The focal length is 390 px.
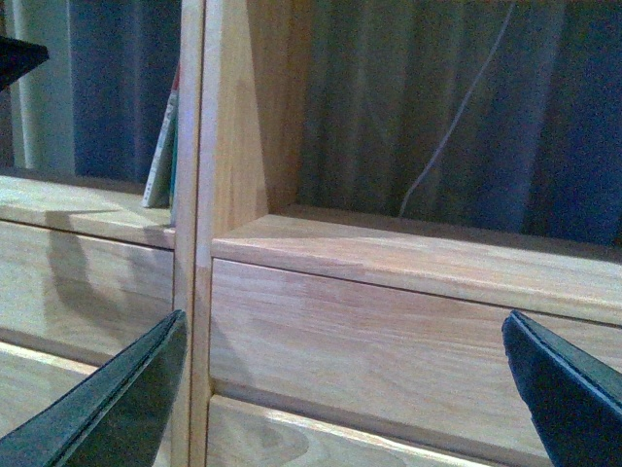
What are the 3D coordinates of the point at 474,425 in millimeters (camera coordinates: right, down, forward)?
(150, 171, 351)

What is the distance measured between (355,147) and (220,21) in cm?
42.2

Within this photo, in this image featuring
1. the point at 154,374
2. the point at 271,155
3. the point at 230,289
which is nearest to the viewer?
the point at 154,374

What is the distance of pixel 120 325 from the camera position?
0.429m

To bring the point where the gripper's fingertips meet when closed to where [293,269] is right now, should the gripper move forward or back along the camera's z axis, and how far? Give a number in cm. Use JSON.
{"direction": "forward", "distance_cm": 26.3}

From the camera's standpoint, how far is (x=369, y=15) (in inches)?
26.33

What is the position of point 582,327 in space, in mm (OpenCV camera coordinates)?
(220, 72, 311)

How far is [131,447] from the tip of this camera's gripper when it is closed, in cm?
5.3

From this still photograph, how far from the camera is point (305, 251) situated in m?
0.371

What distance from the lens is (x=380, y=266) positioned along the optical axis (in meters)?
0.348

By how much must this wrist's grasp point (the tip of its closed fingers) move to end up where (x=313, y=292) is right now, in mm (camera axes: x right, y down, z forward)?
(-6, 28, 262)

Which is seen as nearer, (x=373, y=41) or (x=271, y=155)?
(x=271, y=155)

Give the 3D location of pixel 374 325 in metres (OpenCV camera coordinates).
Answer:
(0.058, 0.080, 0.353)

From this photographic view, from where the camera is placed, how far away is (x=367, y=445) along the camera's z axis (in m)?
0.380

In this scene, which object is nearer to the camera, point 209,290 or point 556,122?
point 209,290

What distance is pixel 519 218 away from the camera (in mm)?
660

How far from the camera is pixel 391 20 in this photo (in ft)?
2.171

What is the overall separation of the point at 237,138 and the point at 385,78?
0.393 metres

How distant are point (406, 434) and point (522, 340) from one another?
0.334 meters

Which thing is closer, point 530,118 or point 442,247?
point 442,247

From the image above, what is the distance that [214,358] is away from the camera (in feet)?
1.325

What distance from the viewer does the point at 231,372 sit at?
0.402m

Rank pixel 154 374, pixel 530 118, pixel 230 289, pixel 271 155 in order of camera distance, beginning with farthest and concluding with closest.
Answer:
pixel 530 118, pixel 271 155, pixel 230 289, pixel 154 374

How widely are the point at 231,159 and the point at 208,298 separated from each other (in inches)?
5.67

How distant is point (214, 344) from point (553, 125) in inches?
24.10

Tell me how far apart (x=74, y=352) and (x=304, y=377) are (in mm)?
286

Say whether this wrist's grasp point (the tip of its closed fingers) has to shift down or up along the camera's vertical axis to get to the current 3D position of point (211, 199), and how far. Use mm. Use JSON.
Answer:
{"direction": "up", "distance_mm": 59}
